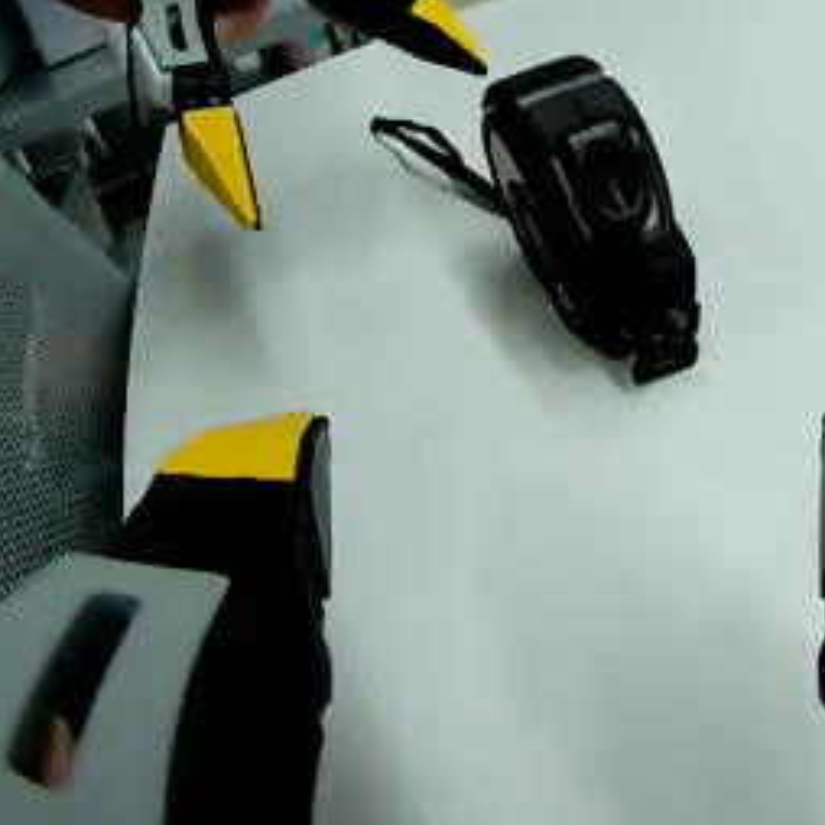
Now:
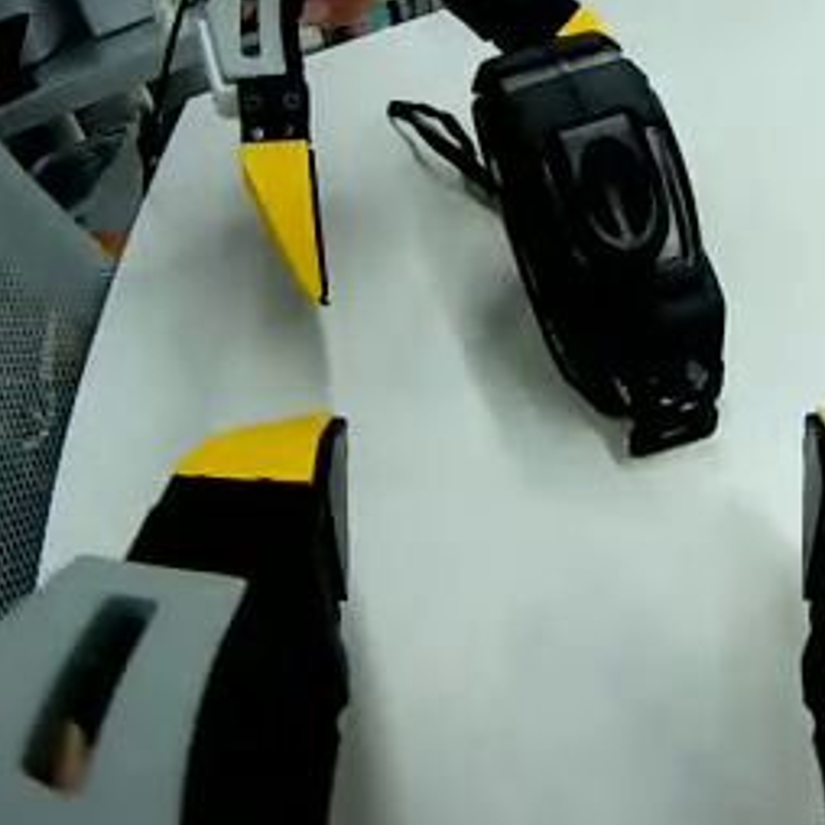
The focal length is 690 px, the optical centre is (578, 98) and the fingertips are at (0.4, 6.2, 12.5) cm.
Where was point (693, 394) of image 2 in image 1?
[677, 331]
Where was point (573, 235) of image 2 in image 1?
[581, 214]
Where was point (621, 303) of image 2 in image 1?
[620, 264]
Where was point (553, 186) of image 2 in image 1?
[564, 178]
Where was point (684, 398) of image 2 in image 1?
[671, 334]
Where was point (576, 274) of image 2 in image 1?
[583, 244]
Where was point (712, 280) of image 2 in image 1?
[683, 241]
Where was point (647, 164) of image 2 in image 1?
[634, 155]
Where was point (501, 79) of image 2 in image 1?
[514, 97]
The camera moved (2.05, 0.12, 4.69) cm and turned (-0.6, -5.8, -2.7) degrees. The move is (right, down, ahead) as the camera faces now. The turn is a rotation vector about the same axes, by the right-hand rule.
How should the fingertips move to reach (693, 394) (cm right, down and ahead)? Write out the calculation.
In image 1: (677, 331)
Lens distortion: too large to triangulate
Depth ≈ 15.4 cm
Right of the camera ≈ 2.8 cm
Down from the camera ≈ 7.2 cm
Offset = (right, down, depth) - fingertips = (2.8, 7.2, 15.4) - (0.4, 6.2, 12.5) = (2.4, 1.0, 2.9) cm
Between the fingers? no
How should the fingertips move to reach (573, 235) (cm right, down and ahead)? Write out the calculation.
In image 1: (581, 214)
Lens distortion: small
Without the rotation = (581, 214) rotated by (0.6, 5.8, 2.7) degrees = (646, 209)
Shift in x = 646 - 573 = 73 px
Pixels from centre = 646 - 578 = 68 px
Depth = (focal length * move right - pixels from centre * move ahead) / shift = (690 * 2.05 - 68 * 4.69) / 73 = (1414.5 - 318.92) / 73 = 1095.58 / 73 = 15.0 cm
Right of the camera = (x - centre x) * depth / focal length = (573 - 578) * 15.0 / 690 = -0.1 cm
Down from the camera = (y - centre y) * depth / focal length = (235 - 98) * 15.0 / 690 = 3.0 cm
Offset = (right, down, depth) - fingertips = (-0.1, 3.0, 15.0) - (0.4, 6.2, 12.5) = (-0.5, -3.2, 2.5) cm
Between the fingers? no
